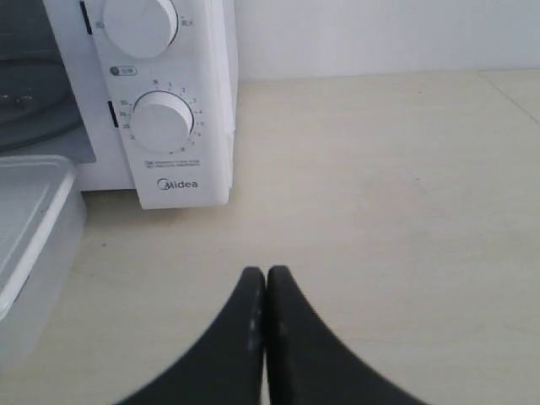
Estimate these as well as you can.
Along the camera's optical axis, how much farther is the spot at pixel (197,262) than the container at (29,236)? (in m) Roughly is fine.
0.06m
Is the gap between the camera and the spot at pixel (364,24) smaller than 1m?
yes
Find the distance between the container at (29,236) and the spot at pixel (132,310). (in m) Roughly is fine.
0.09m
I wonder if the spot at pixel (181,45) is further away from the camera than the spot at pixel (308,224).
no
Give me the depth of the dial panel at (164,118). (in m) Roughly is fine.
0.31m
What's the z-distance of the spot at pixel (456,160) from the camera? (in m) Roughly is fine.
0.46m
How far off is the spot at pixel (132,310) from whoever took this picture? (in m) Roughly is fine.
0.32m
